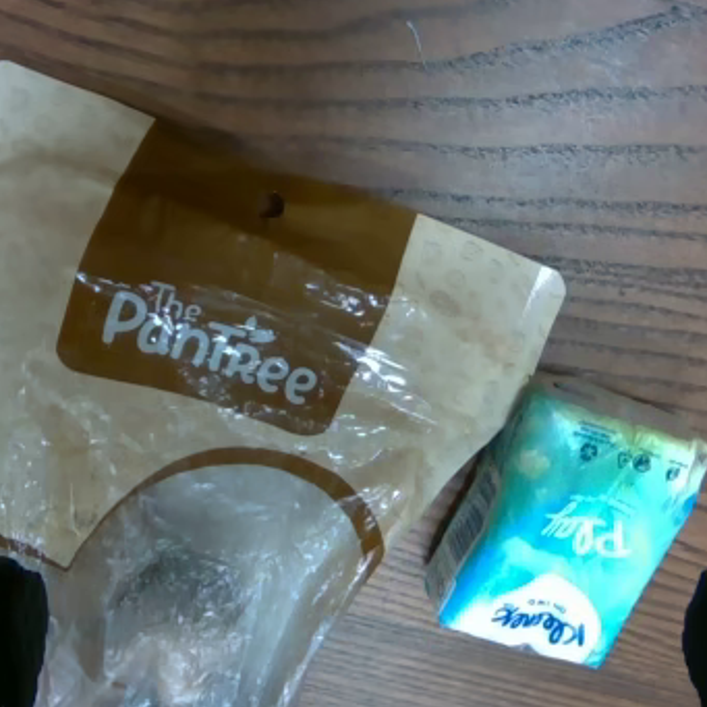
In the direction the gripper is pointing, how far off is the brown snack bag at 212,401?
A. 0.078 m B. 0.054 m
A

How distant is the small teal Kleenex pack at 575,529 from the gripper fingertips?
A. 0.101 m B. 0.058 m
A

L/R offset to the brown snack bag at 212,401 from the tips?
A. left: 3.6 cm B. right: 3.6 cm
A

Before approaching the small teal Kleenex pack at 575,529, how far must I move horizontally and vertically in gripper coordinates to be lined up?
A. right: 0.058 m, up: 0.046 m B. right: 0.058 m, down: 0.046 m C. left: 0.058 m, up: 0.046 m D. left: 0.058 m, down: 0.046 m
B

